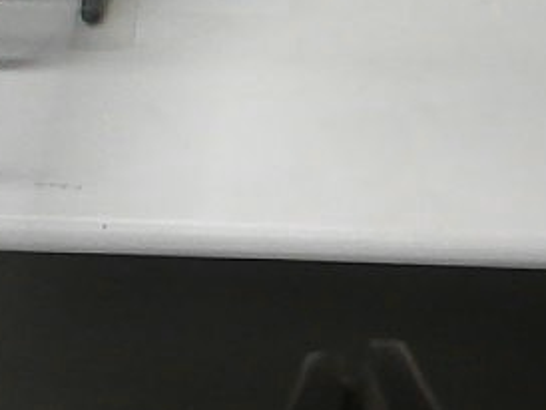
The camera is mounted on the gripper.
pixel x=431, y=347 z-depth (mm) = 1177
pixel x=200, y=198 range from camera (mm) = 438
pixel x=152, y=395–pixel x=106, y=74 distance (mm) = 768
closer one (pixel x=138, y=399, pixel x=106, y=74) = pixel x=106, y=74
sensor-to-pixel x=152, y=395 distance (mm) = 1181
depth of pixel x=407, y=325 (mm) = 1191
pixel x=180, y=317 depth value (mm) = 1213
